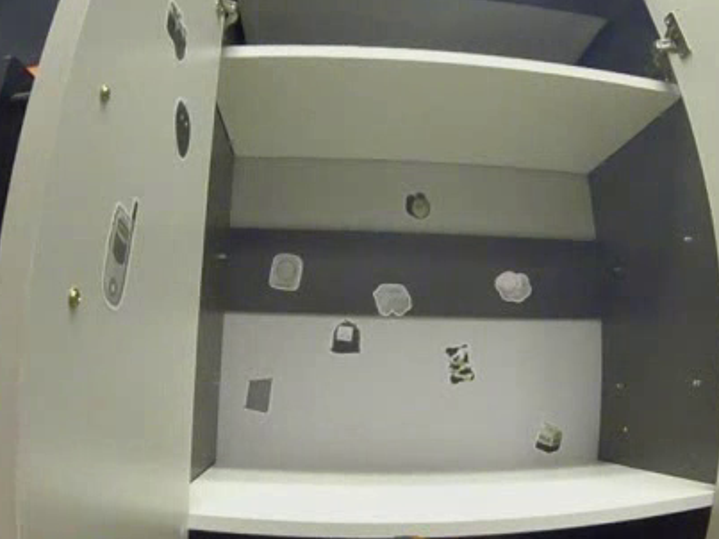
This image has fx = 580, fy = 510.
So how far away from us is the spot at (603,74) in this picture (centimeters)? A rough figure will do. 61 cm
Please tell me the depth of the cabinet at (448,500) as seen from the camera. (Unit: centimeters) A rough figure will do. 55 cm
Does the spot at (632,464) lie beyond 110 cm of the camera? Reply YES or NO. NO
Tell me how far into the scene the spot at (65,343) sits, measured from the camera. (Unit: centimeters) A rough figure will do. 22 cm
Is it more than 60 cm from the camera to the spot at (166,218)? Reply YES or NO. NO
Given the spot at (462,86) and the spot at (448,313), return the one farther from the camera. The spot at (448,313)
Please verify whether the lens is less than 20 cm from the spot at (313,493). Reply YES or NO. NO
